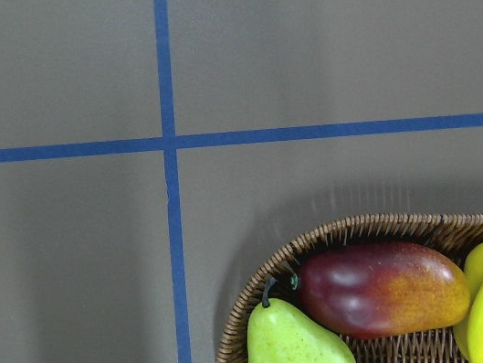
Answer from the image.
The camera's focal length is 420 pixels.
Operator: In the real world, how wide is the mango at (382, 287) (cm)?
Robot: 6 cm
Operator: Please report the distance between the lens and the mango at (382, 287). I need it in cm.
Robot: 27 cm
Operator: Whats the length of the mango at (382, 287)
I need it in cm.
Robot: 11 cm
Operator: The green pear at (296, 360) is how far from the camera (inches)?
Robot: 10 in
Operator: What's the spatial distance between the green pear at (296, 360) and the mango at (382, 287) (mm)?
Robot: 71 mm
